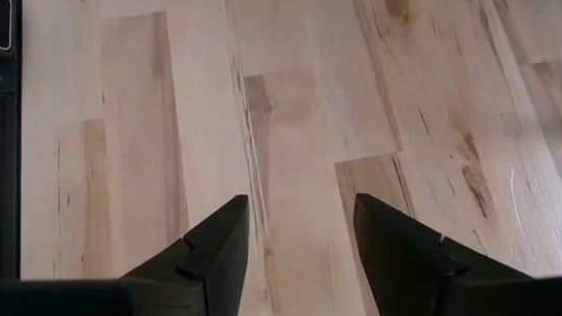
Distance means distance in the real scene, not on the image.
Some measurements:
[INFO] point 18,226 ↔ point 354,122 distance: 20.7 centimeters.
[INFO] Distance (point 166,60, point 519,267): 24.2 centimeters.
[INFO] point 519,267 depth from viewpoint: 18.9 centimeters.
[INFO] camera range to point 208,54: 21.7 centimeters.
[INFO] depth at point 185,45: 21.8 centimeters.
